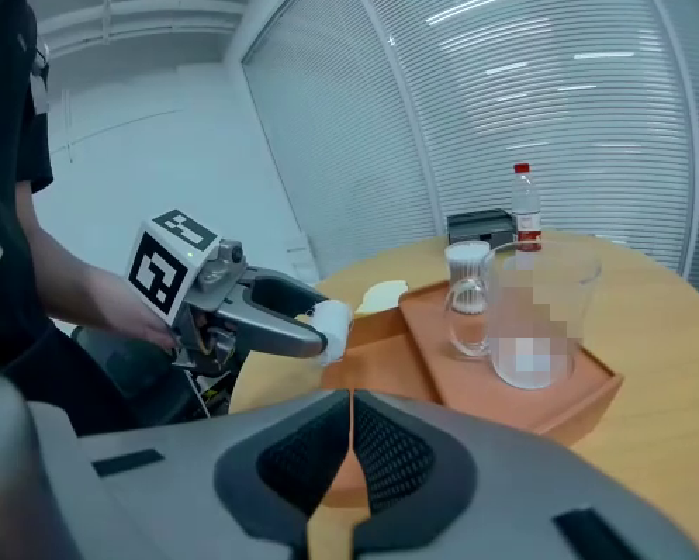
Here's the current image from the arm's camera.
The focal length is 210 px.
Depth reading at the surface at (549, 227)?
A) 0.6m
B) 1.3m
C) 0.9m
A) 0.6m
Pick the farther one: the surface at (390, 110) or the surface at (206, 173).
A) the surface at (390, 110)
B) the surface at (206, 173)
B) the surface at (206, 173)
what depth is the surface at (225, 135) at
A) 1.4m
B) 2.6m
C) 0.8m
A) 1.4m
The surface at (193, 132) — depth?
A) 1.8m
B) 1.2m
C) 2.7m
D) 4.0m
B) 1.2m
What is the depth separation between the surface at (266, 301) and the surface at (214, 183), the farther of the two?
A) 0.3m
B) 0.5m
C) 0.8m
D) 1.2m
D) 1.2m
